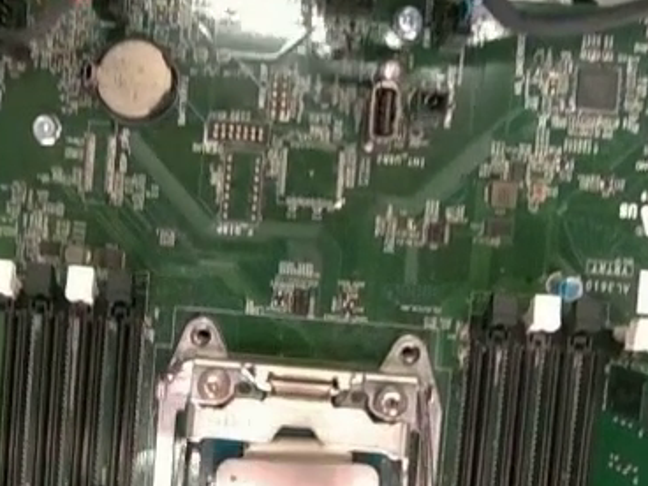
[INFO] camera range to point (500, 354): 19 centimetres
[INFO] camera range to point (478, 349): 19 centimetres
[INFO] camera range to point (356, 382): 18 centimetres
[INFO] camera range to point (319, 238): 19 centimetres
[INFO] camera range to point (273, 340): 19 centimetres
